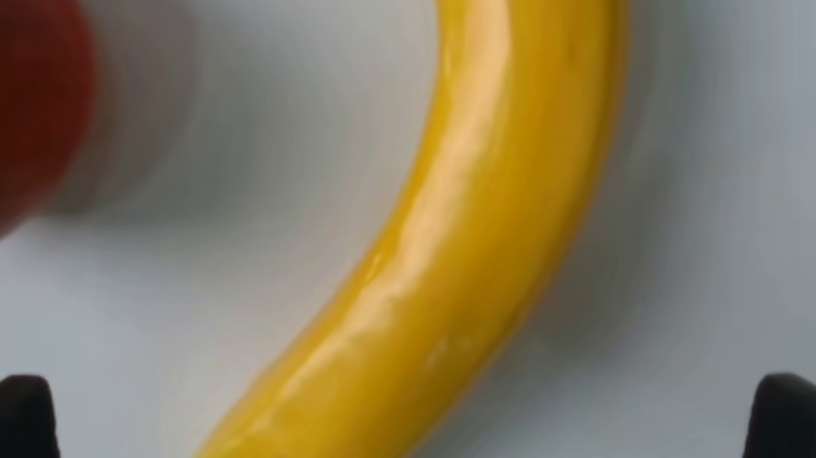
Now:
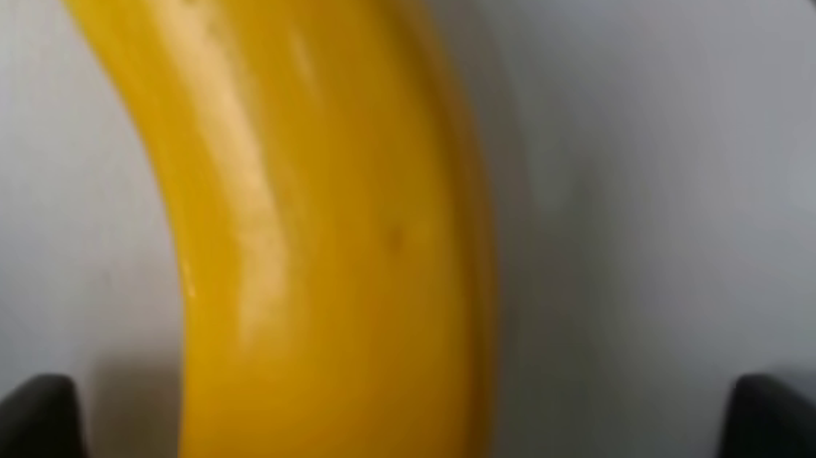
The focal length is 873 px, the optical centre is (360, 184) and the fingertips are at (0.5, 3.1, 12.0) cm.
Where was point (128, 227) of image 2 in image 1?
[367, 24]
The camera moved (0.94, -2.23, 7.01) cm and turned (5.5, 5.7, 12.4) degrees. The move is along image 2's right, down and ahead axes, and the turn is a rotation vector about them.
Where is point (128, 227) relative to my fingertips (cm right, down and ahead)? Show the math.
Match in image 1: (367, 24)
Lens distortion: small
With the camera's turn undone = (367, 24) rotated by (-5.5, -5.7, -12.4) degrees = (256, 120)
Disparity in x = 256 − 128 = 128 px
Pixels from centre = 256 − 360 = -104 px
Depth = (focal length × move right − pixels from centre × move ahead) ÷ disparity = (873 × 0.94 − (-104) × 7.01) ÷ 128 = (820.62 − (-729.04)) ÷ 128 = 1549.66 ÷ 128 = 12.1 cm
Right of the camera = (x − centre x) × depth ÷ focal length = (128 − 360) × 12.1 ÷ 873 = -3.2 cm
Down from the camera = (y − centre y) × depth ÷ focal length = (227 − 184) × 12.1 ÷ 873 = 0.6 cm
Offset = (right, down, depth) − fingertips = (-3.2, 0.6, 12.1) − (0.5, 3.1, 12.0) = (-3.7, -2.5, 0.1) cm
Is that point where the fingertips would close? no
